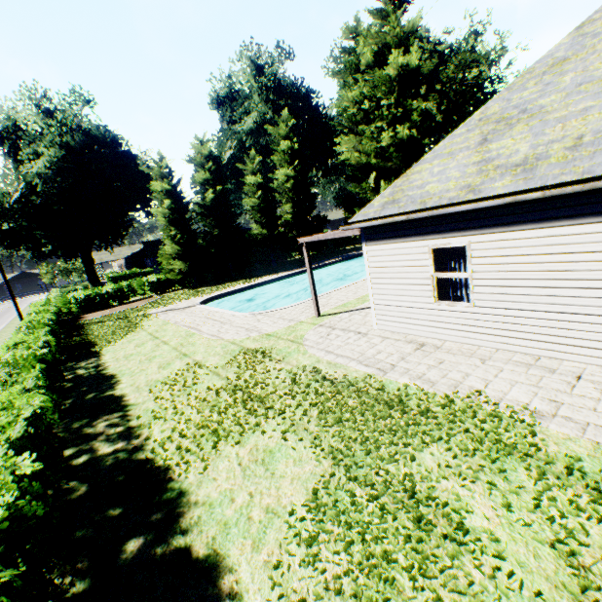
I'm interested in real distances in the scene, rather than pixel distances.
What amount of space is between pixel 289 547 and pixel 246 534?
61 centimetres

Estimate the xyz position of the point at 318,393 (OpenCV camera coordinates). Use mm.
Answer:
(378, 2020, 6803)

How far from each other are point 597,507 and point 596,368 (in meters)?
3.48

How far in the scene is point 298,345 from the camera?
9.95 metres

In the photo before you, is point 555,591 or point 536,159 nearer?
point 555,591

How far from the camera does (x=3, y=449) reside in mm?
3569

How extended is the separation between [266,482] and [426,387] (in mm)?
3610

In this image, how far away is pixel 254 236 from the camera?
3546cm

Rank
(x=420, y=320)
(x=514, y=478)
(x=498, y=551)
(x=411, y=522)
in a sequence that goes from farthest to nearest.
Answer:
(x=420, y=320) → (x=514, y=478) → (x=411, y=522) → (x=498, y=551)

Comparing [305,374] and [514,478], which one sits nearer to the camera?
[514,478]

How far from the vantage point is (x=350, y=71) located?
33.7m

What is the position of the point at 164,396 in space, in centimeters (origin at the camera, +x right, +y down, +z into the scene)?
(-352, 247, 798)

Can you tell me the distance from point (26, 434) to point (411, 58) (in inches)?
1463

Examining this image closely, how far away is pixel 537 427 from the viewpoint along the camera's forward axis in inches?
185

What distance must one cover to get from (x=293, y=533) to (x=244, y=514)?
77 centimetres

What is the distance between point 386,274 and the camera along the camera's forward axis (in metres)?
9.11

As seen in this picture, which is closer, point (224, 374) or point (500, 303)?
point (500, 303)

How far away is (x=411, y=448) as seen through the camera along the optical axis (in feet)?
15.5

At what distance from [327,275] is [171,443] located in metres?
25.1

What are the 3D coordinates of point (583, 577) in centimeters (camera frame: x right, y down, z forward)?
(258, 253, 282)

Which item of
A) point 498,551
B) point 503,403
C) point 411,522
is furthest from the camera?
point 503,403

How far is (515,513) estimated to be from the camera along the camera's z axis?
138 inches

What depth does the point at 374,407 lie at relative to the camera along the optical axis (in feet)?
19.2
